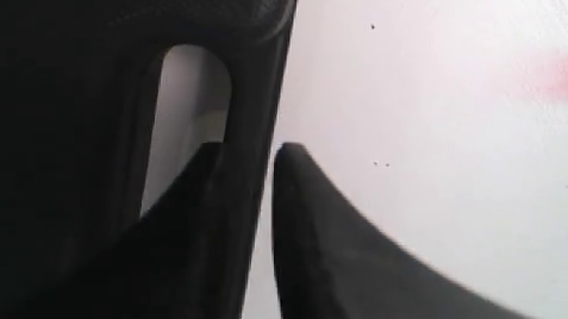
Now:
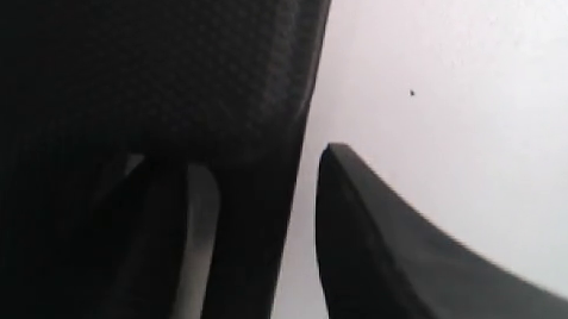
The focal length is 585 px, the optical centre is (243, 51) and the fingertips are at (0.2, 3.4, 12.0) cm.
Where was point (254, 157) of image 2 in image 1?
[255, 43]
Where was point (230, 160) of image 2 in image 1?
[239, 43]
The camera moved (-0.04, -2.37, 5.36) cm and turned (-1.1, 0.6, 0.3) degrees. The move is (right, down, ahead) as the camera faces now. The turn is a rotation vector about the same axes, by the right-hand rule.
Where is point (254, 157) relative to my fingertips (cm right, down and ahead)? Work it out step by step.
Same point in image 1: (255, 43)
Lens distortion: small
With the camera's turn undone = (255, 43) rotated by (1.1, -0.6, -0.3) degrees = (249, 32)
Shift in y = 32 − 157 = -125 px
Pixels from centre = 32 − 51 = -19 px
Depth = (focal length × move down − pixels from centre × move ahead) ÷ shift = (585 × (-2.37) − (-19) × 5.36) ÷ (-125) = (-1386.45 − (-101.84)) ÷ (-125) = -1284.61 ÷ (-125) = 10.3 cm
Right of the camera = (x − centre x) × depth ÷ focal length = (254 − 243) × 10.3 ÷ 585 = 0.2 cm
Down from the camera = (y − centre y) × depth ÷ focal length = (157 − 51) × 10.3 ÷ 585 = 1.9 cm
Offset = (right, down, depth) − fingertips = (0.2, 1.9, 10.3) − (0.2, 3.4, 12.0) = (0.0, -1.5, -1.7) cm
Between the fingers? no
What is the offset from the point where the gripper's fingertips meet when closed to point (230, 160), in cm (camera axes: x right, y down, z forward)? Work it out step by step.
Same point in image 1: (239, 43)
Lens distortion: small
With the camera's turn undone = (239, 43) rotated by (1.1, -0.6, -0.3) degrees = (233, 32)
Shift in y = 32 − 160 = -128 px
Pixels from centre = 32 − 51 = -19 px
Depth = (focal length × move down − pixels from centre × move ahead) ÷ shift = (585 × (-2.37) − (-19) × 5.36) ÷ (-128) = (-1386.45 − (-101.84)) ÷ (-128) = -1284.61 ÷ (-128) = 10.0 cm
Right of the camera = (x − centre x) × depth ÷ focal length = (230 − 243) × 10.0 ÷ 585 = -0.2 cm
Down from the camera = (y − centre y) × depth ÷ focal length = (160 − 51) × 10.0 ÷ 585 = 1.9 cm
Offset = (right, down, depth) − fingertips = (-0.2, 1.9, 10.0) − (0.2, 3.4, 12.0) = (-0.4, -1.5, -2.0) cm
Between the fingers? no
